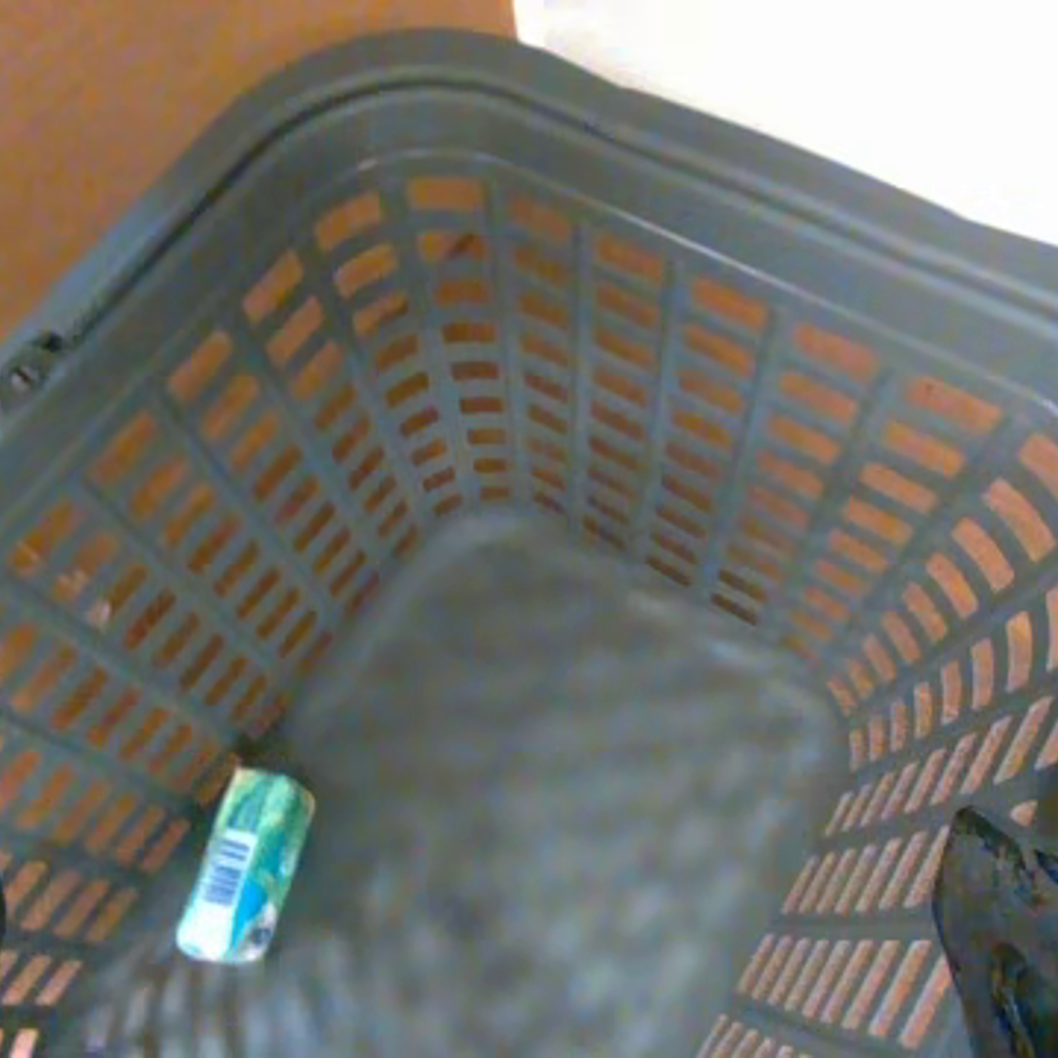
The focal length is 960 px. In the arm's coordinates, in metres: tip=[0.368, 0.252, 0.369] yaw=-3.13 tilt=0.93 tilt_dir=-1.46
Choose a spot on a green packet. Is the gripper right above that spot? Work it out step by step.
Green packet: pixel (268, 809)
Where the gripper would land: (576, 983)
Error right in the picture ~ -0.123 m
Error up in the picture ~ 0.063 m
Picture right, in the arm's axes = (cos(yaw), sin(yaw)) = (cos(-3.13), sin(-3.13)) = (-1.000, -0.012)
Picture up, in the arm's axes = (-sin(yaw), cos(yaw)) = (0.012, -1.000)
Move = error right * picture right + error up * picture up = -0.123 * (-1.000, -0.012) + 0.063 * (0.012, -1.000) = (0.124, -0.062) m
Target = tip + move = (0.368, 0.252) + (0.124, -0.062) = (0.492, 0.190) m
Distance to move = sqrt(0.124**2 + (-0.062)**2) = 0.139 m
Lined up (within 0.02 m)? 0.139 >= 0.02, so no
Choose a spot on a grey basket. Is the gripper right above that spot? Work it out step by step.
Grey basket: pixel (797, 498)
Where the gripper would land: (576, 983)
Error right in the picture ~ 0.091 m
Error up in the picture ~ 0.157 m
Picture right, in the arm's axes = (cos(yaw), sin(yaw)) = (cos(-3.13), sin(-3.13)) = (-1.000, -0.012)
Picture up, in the arm's axes = (-sin(yaw), cos(yaw)) = (0.012, -1.000)
Move = error right * picture right + error up * picture up = 0.091 * (-1.000, -0.012) + 0.157 * (0.012, -1.000) = (-0.089, -0.158) m
Target = tip + move = (0.368, 0.252) + (-0.089, -0.158) = (0.279, 0.094) m
Distance to move = sqrt((-0.089)**2 + (-0.158)**2) = 0.181 m
Lined up (within 0.02 m)? 0.181 >= 0.02, so no
